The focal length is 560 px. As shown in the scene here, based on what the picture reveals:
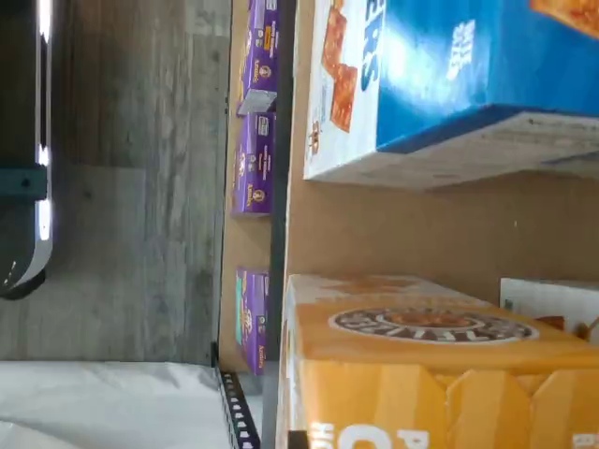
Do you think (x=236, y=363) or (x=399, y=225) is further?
(x=236, y=363)

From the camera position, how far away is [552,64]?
0.411ft

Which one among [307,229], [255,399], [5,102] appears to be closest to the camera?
[307,229]

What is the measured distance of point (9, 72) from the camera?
66.3 centimetres

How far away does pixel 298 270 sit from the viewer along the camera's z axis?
0.333 m

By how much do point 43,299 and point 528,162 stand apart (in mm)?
949

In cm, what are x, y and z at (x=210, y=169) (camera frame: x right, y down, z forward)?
(-17.9, -11.9, 103.8)

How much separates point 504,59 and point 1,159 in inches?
26.27

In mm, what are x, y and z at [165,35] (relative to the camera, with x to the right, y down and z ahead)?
(-255, -358, 1018)

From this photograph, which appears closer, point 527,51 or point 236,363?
point 527,51

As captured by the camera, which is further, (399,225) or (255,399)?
(255,399)

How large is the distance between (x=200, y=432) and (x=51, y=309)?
1.097 ft

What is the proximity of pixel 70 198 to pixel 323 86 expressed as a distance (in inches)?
32.07

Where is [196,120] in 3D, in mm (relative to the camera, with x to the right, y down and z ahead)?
(-203, -209, 1031)

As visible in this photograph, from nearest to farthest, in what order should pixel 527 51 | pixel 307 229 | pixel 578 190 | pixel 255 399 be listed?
pixel 527 51 < pixel 307 229 < pixel 578 190 < pixel 255 399

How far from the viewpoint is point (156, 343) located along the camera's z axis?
1.019 m

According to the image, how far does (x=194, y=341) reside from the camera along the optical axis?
40.67 inches

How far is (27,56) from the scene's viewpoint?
0.670m

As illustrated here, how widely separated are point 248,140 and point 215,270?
1.096 ft

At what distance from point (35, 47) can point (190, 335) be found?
0.552 meters

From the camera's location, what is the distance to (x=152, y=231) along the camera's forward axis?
1017mm

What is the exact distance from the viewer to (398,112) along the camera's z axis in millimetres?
183

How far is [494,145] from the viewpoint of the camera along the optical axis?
0.581 feet
